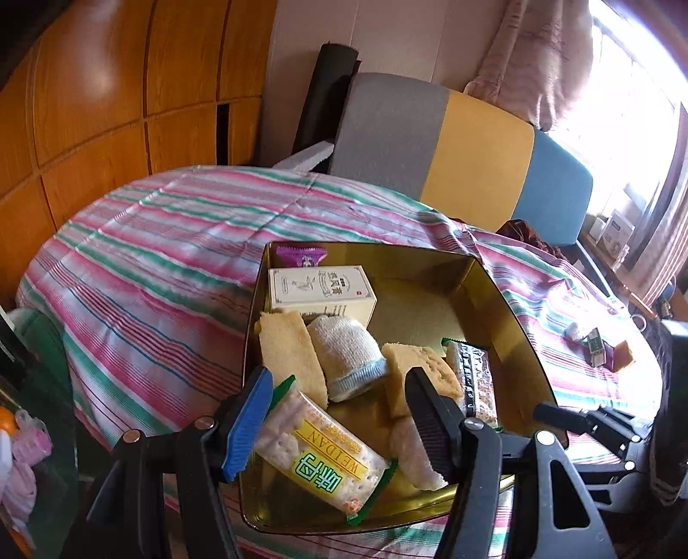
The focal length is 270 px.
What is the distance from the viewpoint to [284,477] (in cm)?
17.4

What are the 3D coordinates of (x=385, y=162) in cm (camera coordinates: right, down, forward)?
(18.5, -54.4, 93.6)

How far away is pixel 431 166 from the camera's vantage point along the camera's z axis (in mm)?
889

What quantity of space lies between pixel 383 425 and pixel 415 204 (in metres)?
0.47

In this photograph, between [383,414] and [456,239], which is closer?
[383,414]

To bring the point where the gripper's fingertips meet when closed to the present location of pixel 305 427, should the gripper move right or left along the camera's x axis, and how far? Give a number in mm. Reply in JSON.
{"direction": "left", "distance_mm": 21}

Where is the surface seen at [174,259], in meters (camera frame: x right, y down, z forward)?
(-0.240, -0.060, 0.331)

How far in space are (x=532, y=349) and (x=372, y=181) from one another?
932mm

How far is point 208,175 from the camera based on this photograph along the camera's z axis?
54.4cm

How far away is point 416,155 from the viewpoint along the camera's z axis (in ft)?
2.91

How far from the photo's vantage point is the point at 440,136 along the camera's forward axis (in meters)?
0.82

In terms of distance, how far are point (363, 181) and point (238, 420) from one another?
1071 mm

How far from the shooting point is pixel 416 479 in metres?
0.15

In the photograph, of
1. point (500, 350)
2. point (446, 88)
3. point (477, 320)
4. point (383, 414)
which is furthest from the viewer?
point (446, 88)

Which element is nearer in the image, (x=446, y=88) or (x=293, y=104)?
(x=446, y=88)

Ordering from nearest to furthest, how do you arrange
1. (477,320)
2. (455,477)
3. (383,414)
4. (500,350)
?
1. (455,477)
2. (383,414)
3. (500,350)
4. (477,320)

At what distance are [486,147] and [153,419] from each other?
1188mm

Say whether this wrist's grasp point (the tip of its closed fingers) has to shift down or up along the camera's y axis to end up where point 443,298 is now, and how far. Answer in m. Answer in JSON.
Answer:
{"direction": "up", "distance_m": 0.037}

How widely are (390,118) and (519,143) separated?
0.54 meters

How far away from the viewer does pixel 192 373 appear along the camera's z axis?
8.73 inches

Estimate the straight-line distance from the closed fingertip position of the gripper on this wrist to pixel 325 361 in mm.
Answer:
87

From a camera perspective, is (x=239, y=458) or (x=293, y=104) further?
(x=293, y=104)

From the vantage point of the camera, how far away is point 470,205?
921mm

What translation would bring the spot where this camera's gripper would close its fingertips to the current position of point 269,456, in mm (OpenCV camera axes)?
(-42, 61, 7)

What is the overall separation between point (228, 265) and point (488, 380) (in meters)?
0.35

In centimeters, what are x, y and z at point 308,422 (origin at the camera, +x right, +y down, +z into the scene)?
(-1.9, 7.9, 15.9)

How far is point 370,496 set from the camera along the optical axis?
15.4cm
